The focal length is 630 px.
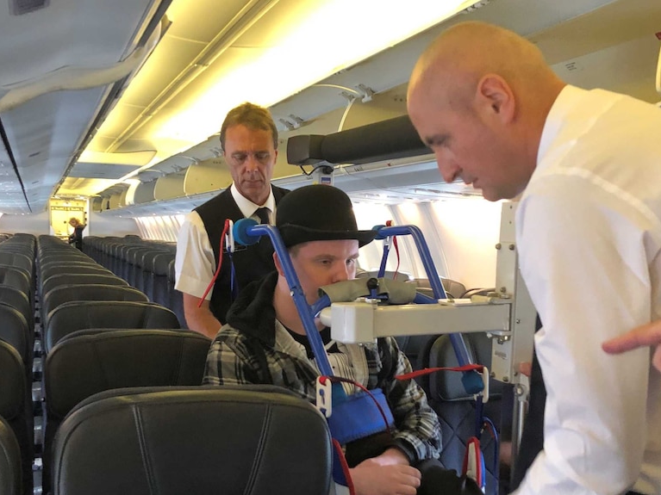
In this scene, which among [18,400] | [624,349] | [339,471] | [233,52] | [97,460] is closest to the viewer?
[624,349]

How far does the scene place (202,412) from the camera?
1.40 metres

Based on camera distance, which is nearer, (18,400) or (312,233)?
(312,233)

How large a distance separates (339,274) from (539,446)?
0.83 m

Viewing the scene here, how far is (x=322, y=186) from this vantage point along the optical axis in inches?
76.2

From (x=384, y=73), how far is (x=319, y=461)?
2.87 meters

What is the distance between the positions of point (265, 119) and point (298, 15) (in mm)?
2180

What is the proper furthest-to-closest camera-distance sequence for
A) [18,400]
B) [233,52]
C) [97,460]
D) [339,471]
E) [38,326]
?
1. [38,326]
2. [233,52]
3. [18,400]
4. [339,471]
5. [97,460]

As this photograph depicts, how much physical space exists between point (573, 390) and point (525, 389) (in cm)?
55

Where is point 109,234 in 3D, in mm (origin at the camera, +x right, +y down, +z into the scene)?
(-9736, -568, 27623)

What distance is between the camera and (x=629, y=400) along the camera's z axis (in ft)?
2.89

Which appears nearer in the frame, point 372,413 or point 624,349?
point 624,349

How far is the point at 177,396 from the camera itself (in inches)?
55.2

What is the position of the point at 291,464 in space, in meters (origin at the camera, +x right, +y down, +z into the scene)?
(-0.09, 0.49, 1.42)

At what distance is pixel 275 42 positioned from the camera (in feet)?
17.0

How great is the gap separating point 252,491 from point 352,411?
491mm

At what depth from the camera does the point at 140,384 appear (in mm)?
2303

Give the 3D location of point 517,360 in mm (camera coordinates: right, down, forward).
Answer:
(419, 253, 1404)

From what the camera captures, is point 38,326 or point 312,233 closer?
point 312,233

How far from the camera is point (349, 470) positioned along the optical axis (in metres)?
1.68

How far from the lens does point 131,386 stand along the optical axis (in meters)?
2.29

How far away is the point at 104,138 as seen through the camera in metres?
11.0

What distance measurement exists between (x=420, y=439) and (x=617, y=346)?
1208 millimetres
